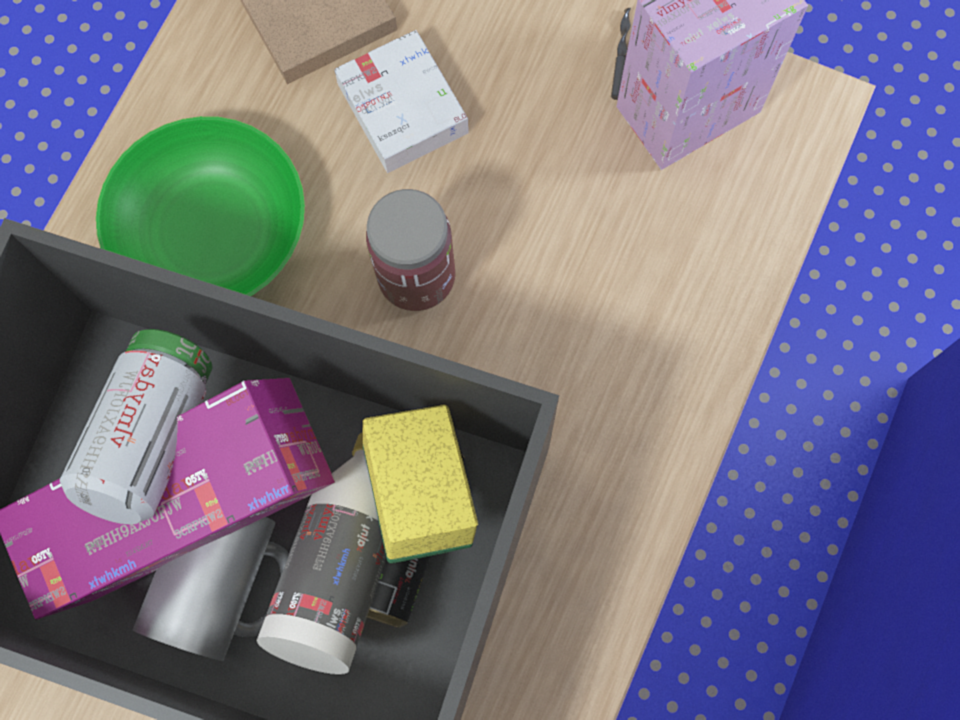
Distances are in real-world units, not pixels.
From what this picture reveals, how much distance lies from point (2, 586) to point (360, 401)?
29.5cm

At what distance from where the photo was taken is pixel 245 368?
955 mm

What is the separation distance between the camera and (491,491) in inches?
36.48

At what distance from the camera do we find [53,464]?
937 millimetres

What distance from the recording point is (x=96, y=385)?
953mm

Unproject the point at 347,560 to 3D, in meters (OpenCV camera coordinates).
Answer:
(-0.085, 0.129, 0.800)

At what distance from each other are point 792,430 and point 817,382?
72 mm

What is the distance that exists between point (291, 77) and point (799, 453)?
86.0 centimetres

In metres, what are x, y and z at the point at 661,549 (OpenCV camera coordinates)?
(0.134, 0.140, 0.916)

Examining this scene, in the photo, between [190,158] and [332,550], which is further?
[190,158]

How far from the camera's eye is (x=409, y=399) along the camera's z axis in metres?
0.892

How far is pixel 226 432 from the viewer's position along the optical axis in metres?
0.775

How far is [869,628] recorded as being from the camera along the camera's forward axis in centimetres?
126.1

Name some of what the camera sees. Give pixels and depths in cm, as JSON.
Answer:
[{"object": "mug", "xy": [208, 592], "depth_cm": 83.5}]

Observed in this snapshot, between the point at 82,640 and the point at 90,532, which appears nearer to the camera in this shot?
the point at 90,532

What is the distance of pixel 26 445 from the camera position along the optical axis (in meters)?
0.929

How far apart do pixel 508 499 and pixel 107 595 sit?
0.303m

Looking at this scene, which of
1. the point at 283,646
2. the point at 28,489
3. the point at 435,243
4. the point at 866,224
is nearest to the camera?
the point at 283,646
